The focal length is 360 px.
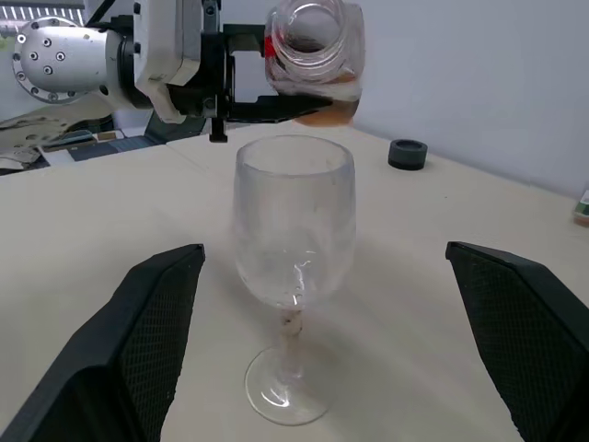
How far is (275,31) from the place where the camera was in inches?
7.40

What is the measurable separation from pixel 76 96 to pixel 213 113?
0.090 metres

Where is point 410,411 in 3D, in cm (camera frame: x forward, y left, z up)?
(24.0, -8.1, -12.5)

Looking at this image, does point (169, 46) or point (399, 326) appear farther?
point (399, 326)

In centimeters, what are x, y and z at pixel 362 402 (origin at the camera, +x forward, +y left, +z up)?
(24.6, -5.0, -12.3)

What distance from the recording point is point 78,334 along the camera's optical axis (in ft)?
0.201

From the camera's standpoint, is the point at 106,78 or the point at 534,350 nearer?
the point at 534,350

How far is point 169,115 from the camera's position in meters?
0.228

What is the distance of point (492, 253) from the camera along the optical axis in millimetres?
86

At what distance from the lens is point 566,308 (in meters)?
0.065

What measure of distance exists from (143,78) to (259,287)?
121 mm

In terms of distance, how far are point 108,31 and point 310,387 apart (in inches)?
10.63

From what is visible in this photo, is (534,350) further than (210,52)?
No

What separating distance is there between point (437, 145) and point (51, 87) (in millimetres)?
584

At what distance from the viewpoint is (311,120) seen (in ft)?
0.750

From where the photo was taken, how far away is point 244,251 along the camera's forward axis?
0.195 meters

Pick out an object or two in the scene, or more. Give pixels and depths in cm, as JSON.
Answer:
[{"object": "drink", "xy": [331, 110], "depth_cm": 22.0}]

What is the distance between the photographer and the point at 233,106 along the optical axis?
0.224 metres
